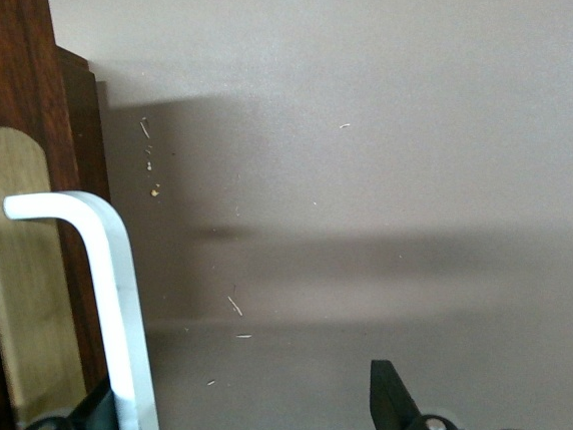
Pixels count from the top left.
Between the handle at 117,310 and pixel 289,225, how far is it?
Answer: Approx. 16.7 centimetres.
If I'm looking through this camera, how far away is the handle at 117,310?
Answer: Approx. 11.6 centimetres.
19 centimetres: is pixel 152,6 farther than that from the camera?
Answer: Yes.
